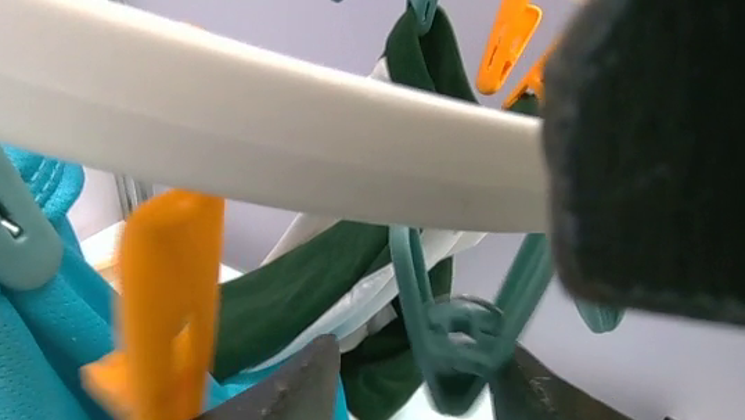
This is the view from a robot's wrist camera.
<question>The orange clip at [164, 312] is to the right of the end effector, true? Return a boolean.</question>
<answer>false</answer>
